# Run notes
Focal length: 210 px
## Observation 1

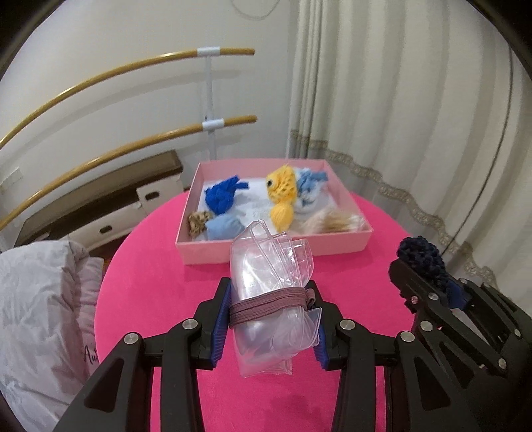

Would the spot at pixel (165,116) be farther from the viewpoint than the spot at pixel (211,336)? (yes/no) yes
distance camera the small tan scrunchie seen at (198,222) 31.8 centimetres
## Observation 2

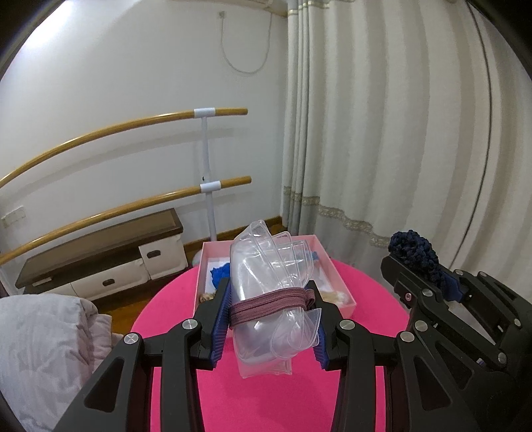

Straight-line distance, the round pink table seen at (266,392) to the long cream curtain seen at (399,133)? 105.3 centimetres
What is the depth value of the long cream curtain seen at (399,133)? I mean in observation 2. 76.9 centimetres
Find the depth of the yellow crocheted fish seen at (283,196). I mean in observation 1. 32.7 centimetres
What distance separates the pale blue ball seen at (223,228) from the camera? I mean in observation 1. 30.2 centimetres
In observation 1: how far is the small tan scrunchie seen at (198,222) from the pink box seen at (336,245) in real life 21.4 centimetres
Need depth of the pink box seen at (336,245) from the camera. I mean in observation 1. 29.7 centimetres
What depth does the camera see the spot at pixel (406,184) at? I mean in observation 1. 88.5 centimetres
